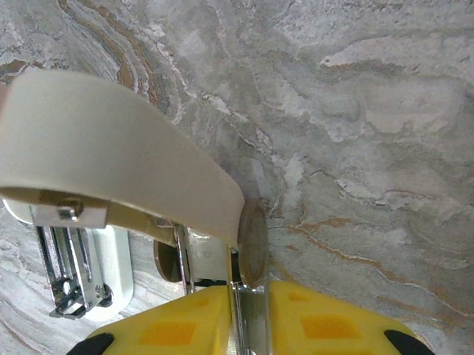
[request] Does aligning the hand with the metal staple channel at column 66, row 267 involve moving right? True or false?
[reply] False.
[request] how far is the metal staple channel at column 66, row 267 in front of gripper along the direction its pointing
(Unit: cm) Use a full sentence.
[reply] Ignoring sideways offset, the metal staple channel at column 66, row 267 is ahead of the fingertips along the gripper's pointing direction by 1.8cm.
